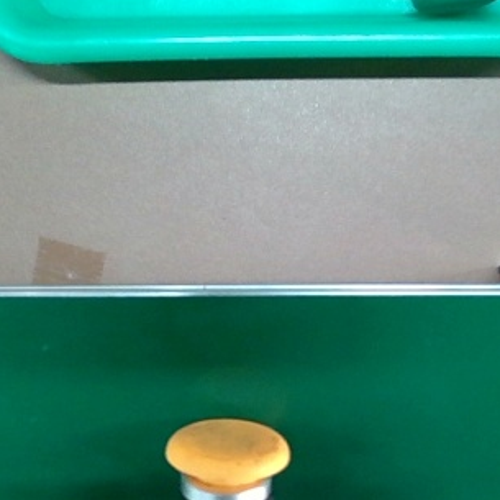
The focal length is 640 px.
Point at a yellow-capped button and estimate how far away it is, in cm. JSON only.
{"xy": [227, 454], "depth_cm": 19.3}
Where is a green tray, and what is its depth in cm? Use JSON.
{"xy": [48, 0], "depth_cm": 25.3}
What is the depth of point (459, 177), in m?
0.27
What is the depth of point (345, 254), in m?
0.28
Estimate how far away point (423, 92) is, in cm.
26.6
